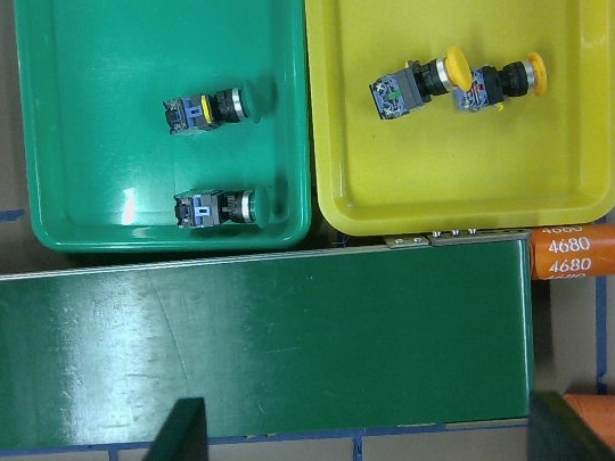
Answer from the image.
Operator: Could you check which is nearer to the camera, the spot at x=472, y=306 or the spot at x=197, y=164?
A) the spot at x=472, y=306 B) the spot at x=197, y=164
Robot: A)
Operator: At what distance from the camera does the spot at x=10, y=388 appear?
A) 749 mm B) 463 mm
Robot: B)
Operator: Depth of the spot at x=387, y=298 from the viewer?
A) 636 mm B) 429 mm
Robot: B)
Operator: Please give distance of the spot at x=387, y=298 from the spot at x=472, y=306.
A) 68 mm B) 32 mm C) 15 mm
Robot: A)
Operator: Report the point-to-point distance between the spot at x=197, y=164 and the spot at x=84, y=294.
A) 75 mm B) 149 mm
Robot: B)
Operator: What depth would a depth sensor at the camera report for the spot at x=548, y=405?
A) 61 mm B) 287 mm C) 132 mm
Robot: C)
